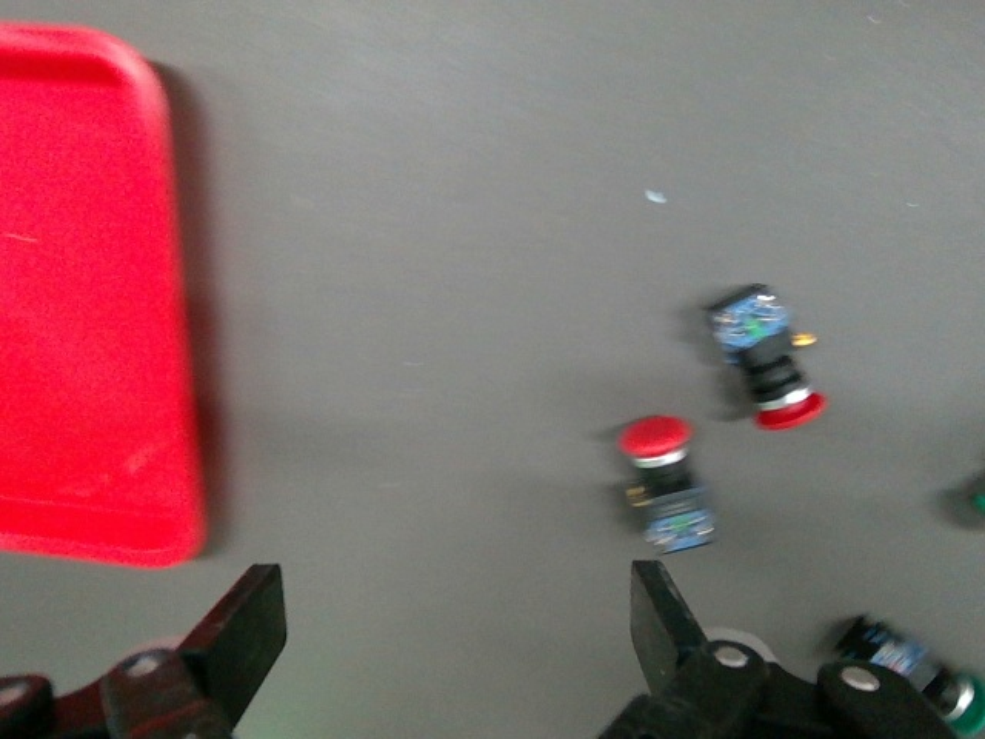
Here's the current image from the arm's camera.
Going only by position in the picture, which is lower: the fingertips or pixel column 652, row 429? the fingertips
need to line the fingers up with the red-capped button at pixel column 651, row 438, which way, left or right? right
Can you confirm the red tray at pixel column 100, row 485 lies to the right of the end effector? no
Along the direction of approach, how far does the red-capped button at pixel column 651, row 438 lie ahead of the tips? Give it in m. about 0.189 m
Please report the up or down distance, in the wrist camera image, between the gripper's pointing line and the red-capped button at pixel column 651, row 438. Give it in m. 0.009 m up
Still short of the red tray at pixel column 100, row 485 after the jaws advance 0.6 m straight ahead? no
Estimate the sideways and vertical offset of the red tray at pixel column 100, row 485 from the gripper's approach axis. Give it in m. 0.277 m left and 0.040 m down
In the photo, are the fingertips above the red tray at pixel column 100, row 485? no
